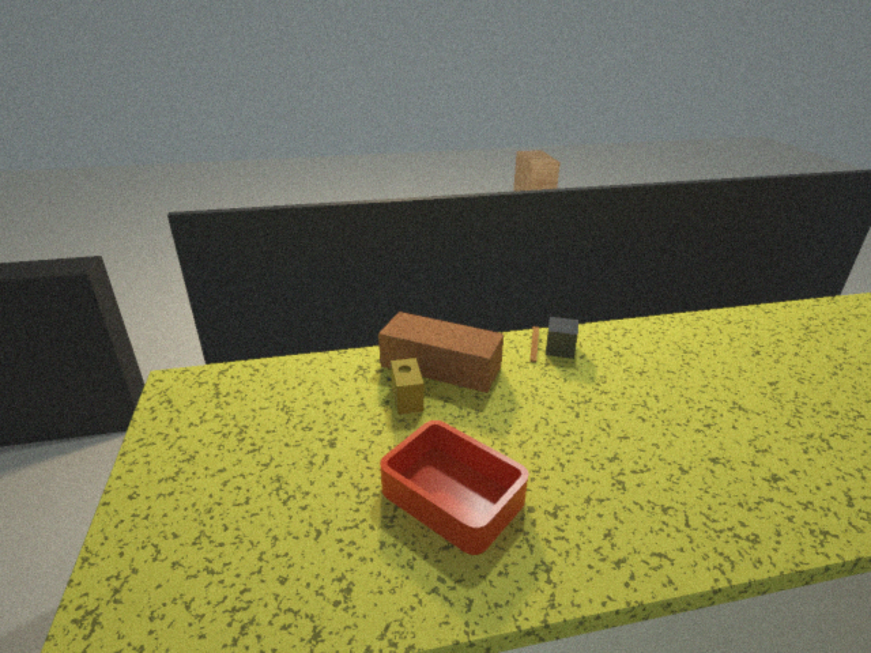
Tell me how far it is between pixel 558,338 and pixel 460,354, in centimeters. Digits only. 18.6
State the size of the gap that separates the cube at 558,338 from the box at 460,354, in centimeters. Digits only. 8.4
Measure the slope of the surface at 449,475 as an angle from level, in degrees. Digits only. 0
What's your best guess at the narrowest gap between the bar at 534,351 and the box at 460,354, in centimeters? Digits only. 5.0
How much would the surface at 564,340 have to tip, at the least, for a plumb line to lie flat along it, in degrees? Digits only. 1
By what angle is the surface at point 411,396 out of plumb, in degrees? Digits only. 0
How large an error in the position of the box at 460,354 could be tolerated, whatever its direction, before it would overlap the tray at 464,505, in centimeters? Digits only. 13.3
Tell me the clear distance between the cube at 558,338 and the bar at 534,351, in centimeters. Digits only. 1.3
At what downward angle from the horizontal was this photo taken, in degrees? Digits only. 31
